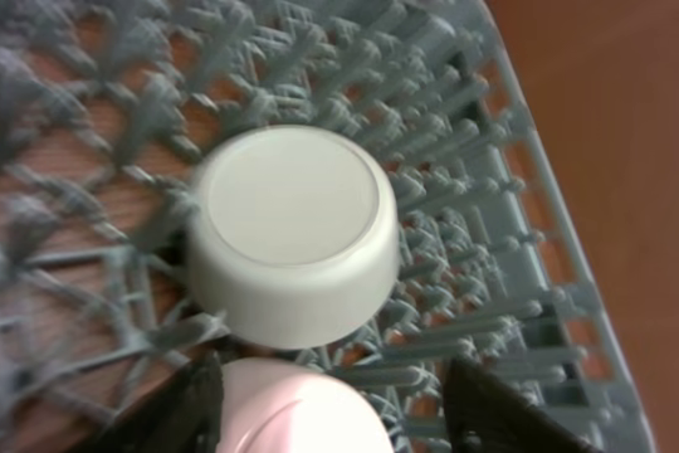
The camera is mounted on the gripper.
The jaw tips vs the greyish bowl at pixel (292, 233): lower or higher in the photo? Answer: The jaw tips are lower in the photo.
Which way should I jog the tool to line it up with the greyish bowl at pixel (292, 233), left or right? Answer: Left, judging by the image.
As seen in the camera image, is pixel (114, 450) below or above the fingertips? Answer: Pixel (114, 450) appears below the fingertips in the camera image.
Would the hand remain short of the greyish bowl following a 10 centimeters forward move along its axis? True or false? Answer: false
